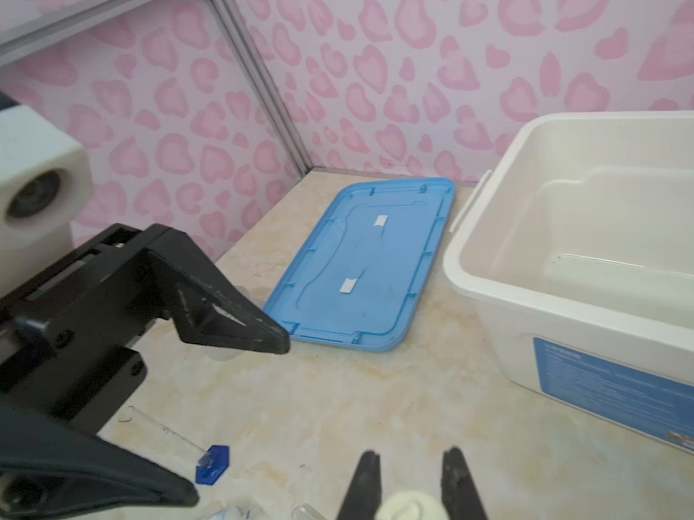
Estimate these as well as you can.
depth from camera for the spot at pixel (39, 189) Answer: 14.0 cm.
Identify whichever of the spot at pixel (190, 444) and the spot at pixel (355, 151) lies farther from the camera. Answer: The spot at pixel (355, 151).
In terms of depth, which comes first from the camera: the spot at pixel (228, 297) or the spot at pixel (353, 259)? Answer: The spot at pixel (228, 297).
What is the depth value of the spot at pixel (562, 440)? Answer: 31.2 cm.
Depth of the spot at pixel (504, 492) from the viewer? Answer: 30.8 cm.
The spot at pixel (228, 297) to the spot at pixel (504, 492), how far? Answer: 28.8 cm.
